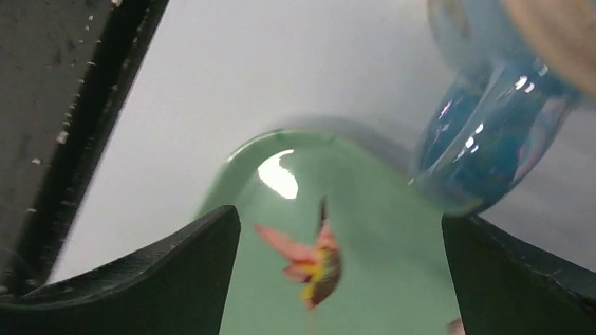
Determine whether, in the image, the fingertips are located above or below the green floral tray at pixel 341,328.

Above

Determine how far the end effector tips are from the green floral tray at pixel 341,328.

Around 8.9 centimetres

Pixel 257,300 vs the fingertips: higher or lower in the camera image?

Lower

